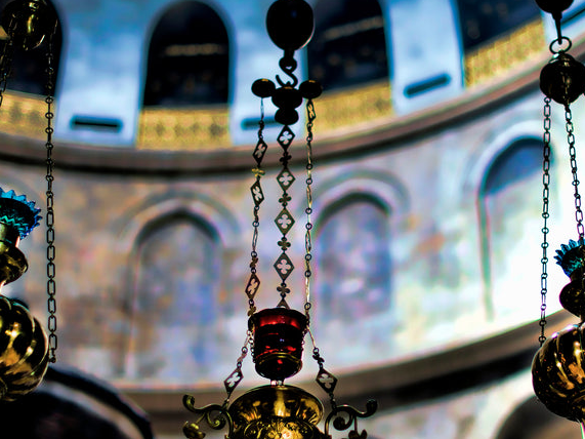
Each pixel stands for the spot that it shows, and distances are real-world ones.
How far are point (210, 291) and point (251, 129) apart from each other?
1931 mm

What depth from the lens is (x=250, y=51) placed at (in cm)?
1350

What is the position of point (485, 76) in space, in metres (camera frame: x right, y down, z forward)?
(1.95, -1.45, 12.18)

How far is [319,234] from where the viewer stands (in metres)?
12.4

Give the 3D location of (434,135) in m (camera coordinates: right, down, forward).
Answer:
(1.44, -0.84, 12.15)

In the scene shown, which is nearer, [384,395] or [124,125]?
[384,395]

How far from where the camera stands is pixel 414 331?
11330 millimetres

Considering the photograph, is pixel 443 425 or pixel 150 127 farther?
pixel 150 127

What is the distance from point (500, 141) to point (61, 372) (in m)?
6.45

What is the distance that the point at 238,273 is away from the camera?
40.6ft

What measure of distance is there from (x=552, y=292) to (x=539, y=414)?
111 cm

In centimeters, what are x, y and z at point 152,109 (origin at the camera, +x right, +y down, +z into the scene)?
(-155, -122, 1345)

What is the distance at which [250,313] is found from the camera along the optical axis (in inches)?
165

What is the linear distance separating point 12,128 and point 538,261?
19.2 ft

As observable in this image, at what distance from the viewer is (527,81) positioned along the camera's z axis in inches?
454

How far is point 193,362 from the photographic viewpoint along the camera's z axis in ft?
39.3

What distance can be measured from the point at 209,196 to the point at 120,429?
642cm

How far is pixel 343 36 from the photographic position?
44.0ft

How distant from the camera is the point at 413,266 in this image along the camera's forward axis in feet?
38.2

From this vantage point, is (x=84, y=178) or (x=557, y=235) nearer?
(x=557, y=235)

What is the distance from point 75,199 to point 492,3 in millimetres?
4813
